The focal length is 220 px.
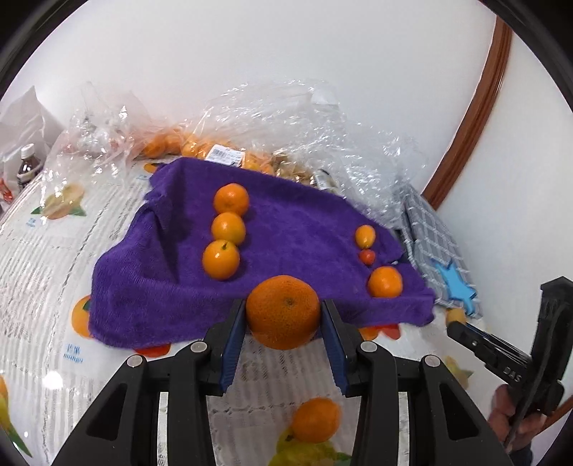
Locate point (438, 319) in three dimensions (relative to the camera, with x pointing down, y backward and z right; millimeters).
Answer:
(113, -273, 247)

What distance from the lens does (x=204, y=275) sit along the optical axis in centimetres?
18.1

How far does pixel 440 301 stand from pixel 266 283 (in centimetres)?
32.3

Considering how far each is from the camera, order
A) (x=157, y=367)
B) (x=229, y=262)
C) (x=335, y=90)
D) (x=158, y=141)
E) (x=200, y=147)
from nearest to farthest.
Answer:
(x=157, y=367) < (x=229, y=262) < (x=158, y=141) < (x=200, y=147) < (x=335, y=90)

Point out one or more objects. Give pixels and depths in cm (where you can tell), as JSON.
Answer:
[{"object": "large orange", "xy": [282, 310], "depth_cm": 10.4}, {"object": "purple towel", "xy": [287, 232], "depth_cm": 27.4}, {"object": "desk", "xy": [43, 272]}, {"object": "plain white wall", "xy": [250, 53]}]

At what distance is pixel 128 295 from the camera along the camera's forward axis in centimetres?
11.2

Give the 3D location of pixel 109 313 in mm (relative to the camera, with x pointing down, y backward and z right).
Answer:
(44, -110, -118)

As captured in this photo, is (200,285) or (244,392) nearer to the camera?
(244,392)

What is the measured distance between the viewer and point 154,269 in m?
0.136

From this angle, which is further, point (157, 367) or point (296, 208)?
point (296, 208)

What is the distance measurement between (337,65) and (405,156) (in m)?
0.261

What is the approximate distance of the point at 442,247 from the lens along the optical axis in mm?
420

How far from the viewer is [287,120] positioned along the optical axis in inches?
14.60

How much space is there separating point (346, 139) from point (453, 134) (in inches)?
19.55

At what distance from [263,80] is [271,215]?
11.74 inches

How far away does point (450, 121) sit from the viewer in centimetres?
45.6

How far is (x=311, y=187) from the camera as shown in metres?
0.331

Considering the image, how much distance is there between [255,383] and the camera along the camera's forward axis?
13.5 cm
